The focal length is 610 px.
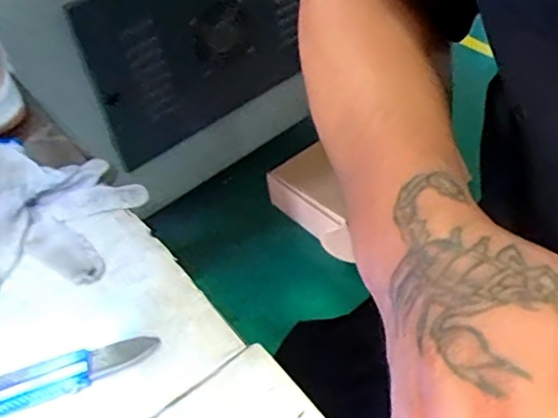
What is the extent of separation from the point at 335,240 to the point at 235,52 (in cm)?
45.4

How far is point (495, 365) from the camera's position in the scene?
188mm

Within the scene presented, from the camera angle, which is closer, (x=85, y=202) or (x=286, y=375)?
(x=286, y=375)

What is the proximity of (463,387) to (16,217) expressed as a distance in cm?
35.6

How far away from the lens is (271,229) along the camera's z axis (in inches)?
56.44

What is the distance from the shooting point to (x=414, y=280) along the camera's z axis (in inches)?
9.21

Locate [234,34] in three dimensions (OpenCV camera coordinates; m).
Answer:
(-0.092, -0.361, 1.265)

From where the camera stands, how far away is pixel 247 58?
1.333 m

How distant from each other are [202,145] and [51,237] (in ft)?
3.120

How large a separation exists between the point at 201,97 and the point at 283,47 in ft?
0.798

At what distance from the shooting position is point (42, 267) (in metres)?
0.423

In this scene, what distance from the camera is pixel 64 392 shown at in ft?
1.137

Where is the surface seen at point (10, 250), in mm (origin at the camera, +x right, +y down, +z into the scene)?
(-187, 29, 430)

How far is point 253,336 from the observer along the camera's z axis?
1.206 m

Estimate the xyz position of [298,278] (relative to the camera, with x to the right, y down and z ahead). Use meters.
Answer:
(0.042, 0.148, 1.308)

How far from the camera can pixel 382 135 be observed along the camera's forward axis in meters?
0.276

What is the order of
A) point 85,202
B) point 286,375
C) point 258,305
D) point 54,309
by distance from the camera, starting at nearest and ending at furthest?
point 286,375, point 54,309, point 85,202, point 258,305

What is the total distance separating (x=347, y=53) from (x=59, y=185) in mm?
263

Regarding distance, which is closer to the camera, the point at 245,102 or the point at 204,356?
the point at 204,356

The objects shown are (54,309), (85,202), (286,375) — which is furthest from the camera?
(85,202)

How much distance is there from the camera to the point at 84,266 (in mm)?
417

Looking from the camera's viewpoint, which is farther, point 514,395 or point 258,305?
point 258,305

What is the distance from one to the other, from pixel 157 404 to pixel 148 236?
0.416ft
